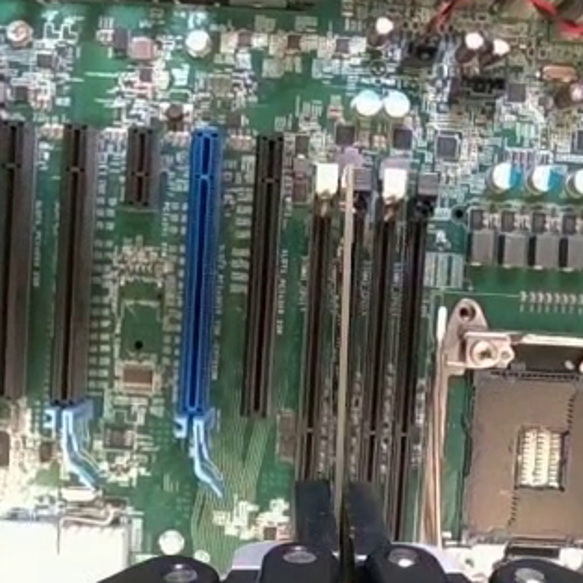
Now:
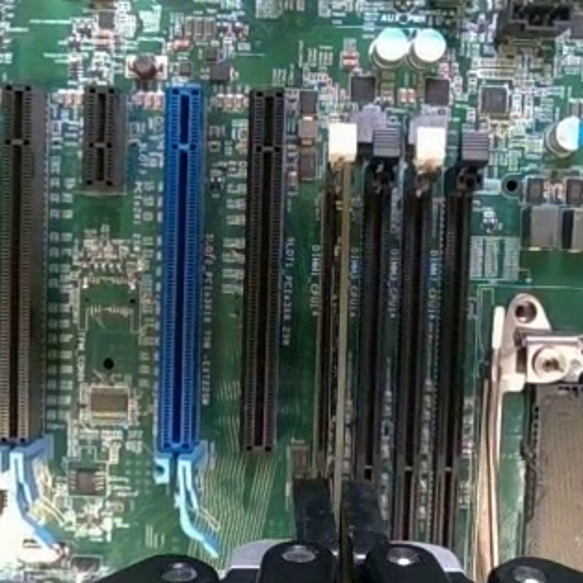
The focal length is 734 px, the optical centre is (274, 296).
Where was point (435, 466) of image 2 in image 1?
[393, 432]
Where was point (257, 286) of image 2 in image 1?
[258, 287]
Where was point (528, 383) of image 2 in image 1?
[467, 368]
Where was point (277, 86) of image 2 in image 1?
[278, 131]
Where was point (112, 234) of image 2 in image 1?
[144, 243]
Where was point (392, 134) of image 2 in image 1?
[366, 172]
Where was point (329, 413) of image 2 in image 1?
[311, 388]
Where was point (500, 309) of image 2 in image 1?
[444, 309]
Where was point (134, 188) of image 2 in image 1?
[163, 207]
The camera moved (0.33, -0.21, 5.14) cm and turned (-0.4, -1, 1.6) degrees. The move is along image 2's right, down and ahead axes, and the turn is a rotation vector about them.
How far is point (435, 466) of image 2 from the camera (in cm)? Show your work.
Match in image 1: (393, 432)
Lens distortion: small
Corrected for the turn = (393, 432) rotated by (0.4, 1, -1.6) degrees = (410, 424)
Parallax in y = 424 − 466 = -42 px
Pixels from centre = 424 − 296 = 128 px
Depth = (focal length × move down − pixels from centre × move ahead) ÷ parallax = (734 × (-0.21) − 128 × 5.14) ÷ (-42) = (-154.14 − 657.92) ÷ (-42) = -812.06 ÷ (-42) = 19.3 cm
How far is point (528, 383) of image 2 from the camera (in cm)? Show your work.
Match in image 1: (467, 368)
Lens distortion: small
Corrected for the turn = (467, 368) rotated by (0.4, 1, -1.6) degrees = (483, 358)
Parallax in x = 483 − 528 = -45 px
Pixels from centre = 483 − 274 = 209 px
Depth = (focal length × move right − pixels from centre × move ahead) ÷ parallax = (734 × 0.33 − 209 × 5.14) ÷ (-45) = (242.22 − 1074.26) ÷ (-45) = -832.04 ÷ (-45) = 18.5 cm
